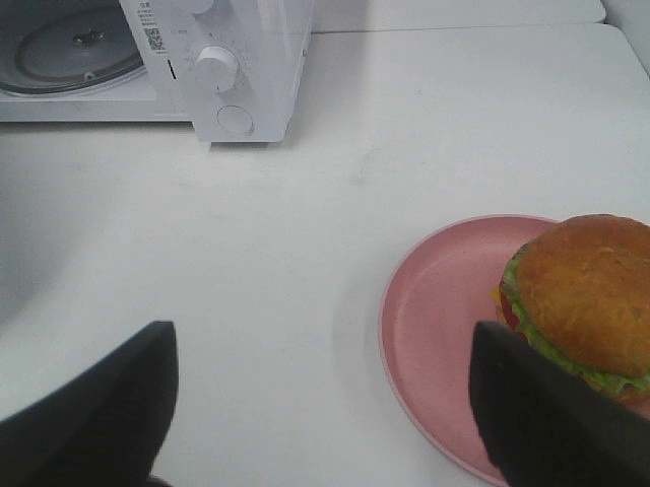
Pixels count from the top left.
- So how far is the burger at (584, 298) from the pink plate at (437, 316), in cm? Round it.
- 13 cm
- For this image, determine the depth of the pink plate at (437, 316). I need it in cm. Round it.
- 39 cm
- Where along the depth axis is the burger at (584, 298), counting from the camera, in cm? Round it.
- 27 cm
